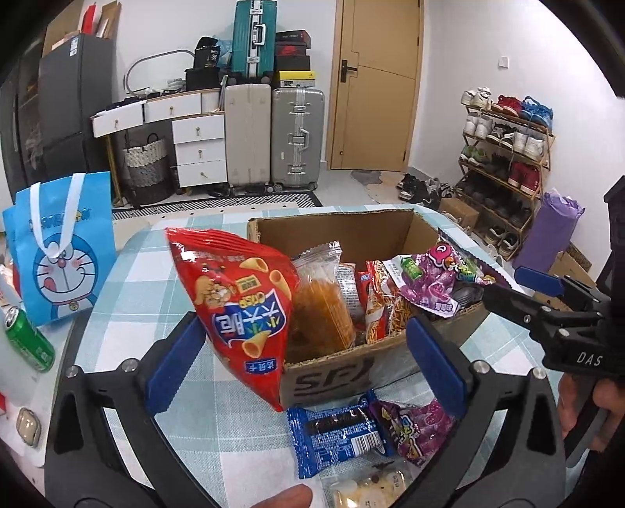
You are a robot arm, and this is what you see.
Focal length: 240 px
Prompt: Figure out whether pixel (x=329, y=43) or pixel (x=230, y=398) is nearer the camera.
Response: In this photo, of pixel (x=230, y=398) and pixel (x=329, y=43), the one closer to the camera is pixel (x=230, y=398).

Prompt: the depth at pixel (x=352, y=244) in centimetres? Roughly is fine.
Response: Looking through the camera, pixel (x=352, y=244) is about 30 cm away.

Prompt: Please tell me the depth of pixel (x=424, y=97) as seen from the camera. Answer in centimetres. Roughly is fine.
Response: The picture puts pixel (x=424, y=97) at a depth of 230 cm.

